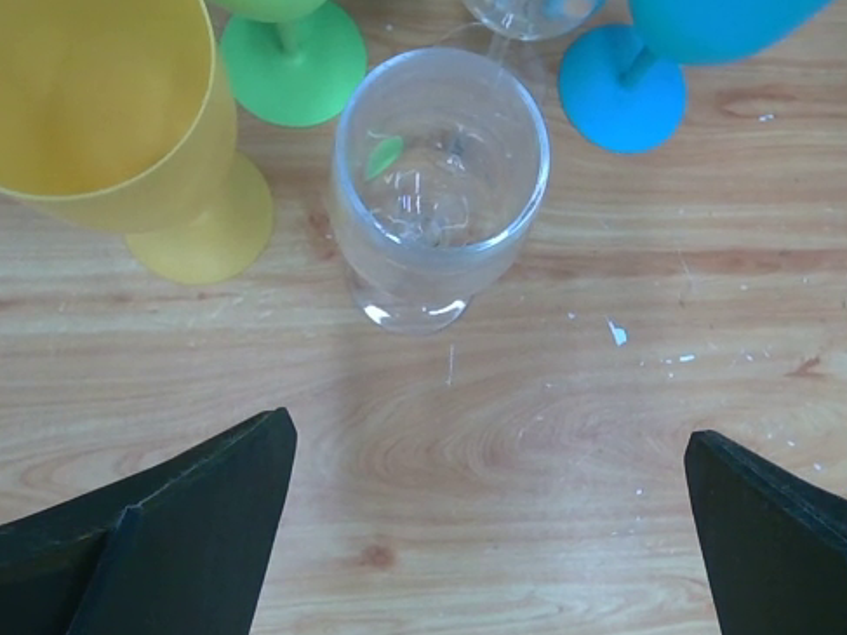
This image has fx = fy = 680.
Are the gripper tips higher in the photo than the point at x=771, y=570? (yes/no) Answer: Yes.
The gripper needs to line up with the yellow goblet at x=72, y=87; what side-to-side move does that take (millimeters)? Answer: Maybe 155 millimeters left.
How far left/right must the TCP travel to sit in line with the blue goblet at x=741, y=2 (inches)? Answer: Maybe 3.3 inches right.
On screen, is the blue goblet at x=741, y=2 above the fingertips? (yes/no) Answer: Yes.
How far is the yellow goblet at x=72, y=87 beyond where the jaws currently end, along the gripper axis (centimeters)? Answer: Around 14.6 centimeters forward.
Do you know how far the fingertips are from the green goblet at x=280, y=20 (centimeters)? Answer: About 20.3 centimeters straight-line.
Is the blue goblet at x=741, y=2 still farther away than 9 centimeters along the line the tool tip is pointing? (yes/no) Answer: yes
